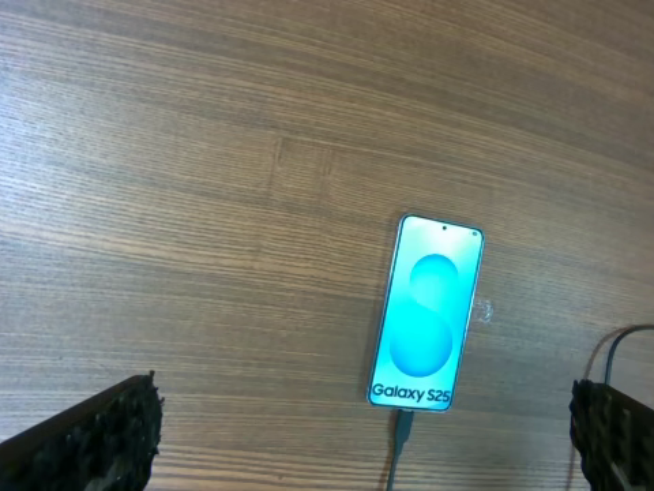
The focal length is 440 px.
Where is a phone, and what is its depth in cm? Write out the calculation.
Position in the image: (438, 246)
Opposite edges: (408, 408), (443, 221)
Apparent span = √((443 - 408)² + (408 - 221)²) = 190 px
Real span ≈ 14.5 cm
Depth = focal length · real span / apparent span = 440 · 14.5 / 190 = 33.6 cm
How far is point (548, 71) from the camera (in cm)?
37.1
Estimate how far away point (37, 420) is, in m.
0.276
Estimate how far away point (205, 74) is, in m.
0.296
